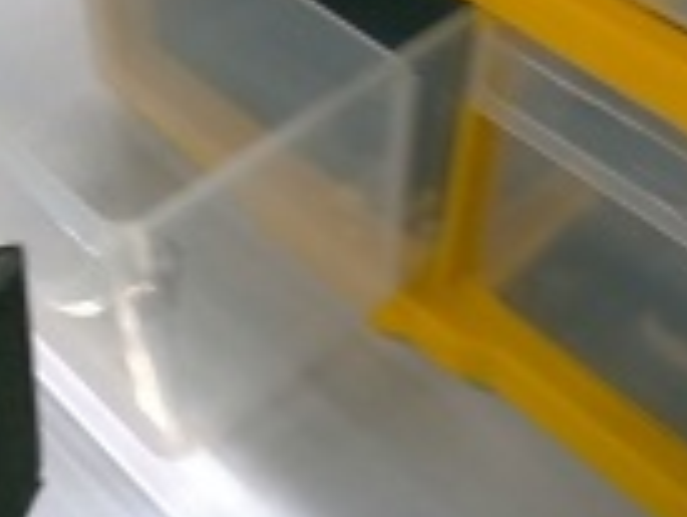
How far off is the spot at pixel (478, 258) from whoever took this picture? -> 0.263 m
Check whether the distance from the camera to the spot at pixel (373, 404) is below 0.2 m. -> no
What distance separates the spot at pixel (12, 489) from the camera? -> 0.091 m
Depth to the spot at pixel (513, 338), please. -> 0.261 m
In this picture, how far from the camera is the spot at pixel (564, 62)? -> 0.200 m
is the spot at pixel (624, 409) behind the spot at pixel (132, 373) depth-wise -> yes
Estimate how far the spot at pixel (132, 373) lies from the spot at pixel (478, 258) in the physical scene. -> 0.092 m
